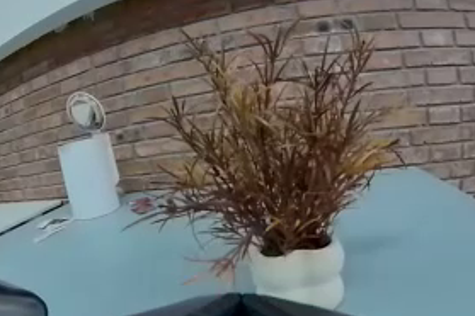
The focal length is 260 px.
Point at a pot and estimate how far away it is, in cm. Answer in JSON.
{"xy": [298, 272], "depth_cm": 21.4}
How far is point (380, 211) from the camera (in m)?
0.433
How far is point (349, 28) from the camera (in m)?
0.641
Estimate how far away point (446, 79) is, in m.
0.616
